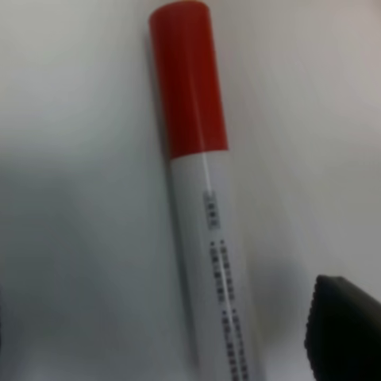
Q: Lateral shift needed to align the end effector with the pen located at (206,206) in centimetres? Reply in plain English.
A: 1.3 cm to the right to line up with the pen located at (206,206).
Q: How far does the hand have to reach forward to get level with the pen located at (206,206) in centimetres? Reply in plain English.
A: Looks like 0.7 cm.
Q: which way in the cam pic up or down so the jaws face the pen located at (206,206)
Reply in plain English.
A: It's up.
